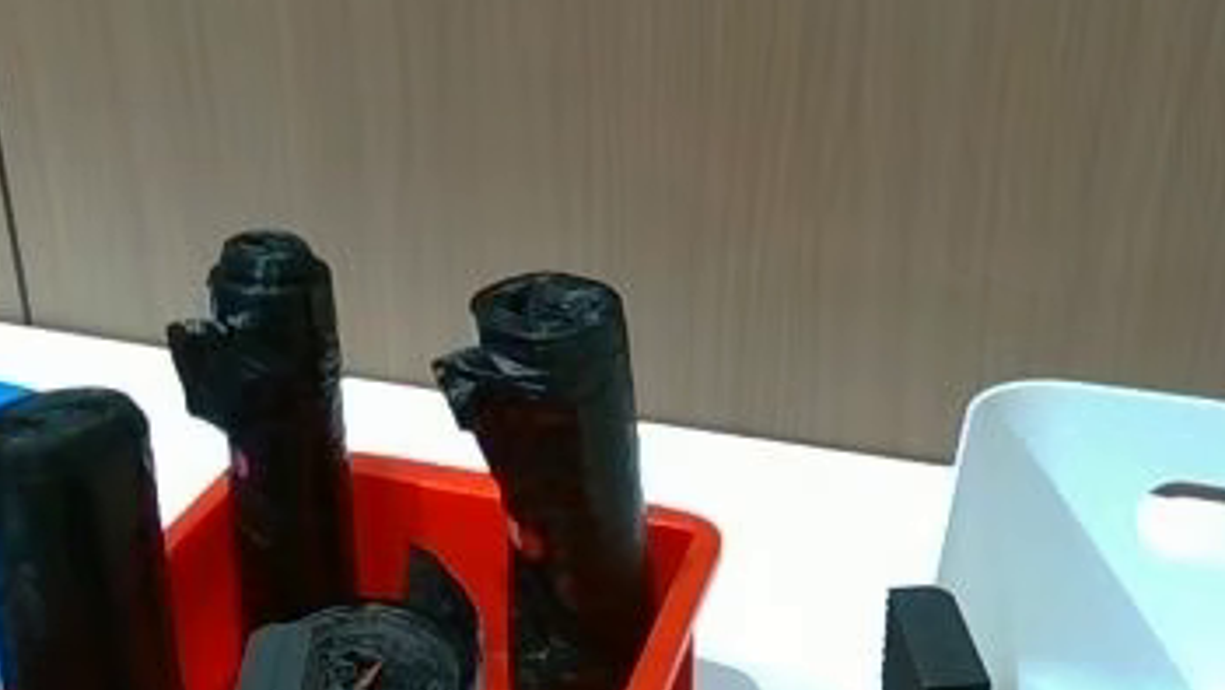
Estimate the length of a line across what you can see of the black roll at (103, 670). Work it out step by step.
Physical span ≈ 4.1 cm
Edges: (6, 687), (176, 658)
Span in pixels = √((176 − 6)² + (687 − 658)²) = 172 px
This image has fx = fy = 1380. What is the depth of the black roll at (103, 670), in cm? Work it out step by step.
Depth = focal length × physical span / span in pixels = 1380 × 4.1 / 172 = 32.9 cm
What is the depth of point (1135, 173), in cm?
55.6
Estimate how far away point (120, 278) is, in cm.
73.3
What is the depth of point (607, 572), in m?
0.415
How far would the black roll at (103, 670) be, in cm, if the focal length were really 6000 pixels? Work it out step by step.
Depth = focal length × physical span / span in pixels = 6000 × 4.1 / 172 = 143.0 cm
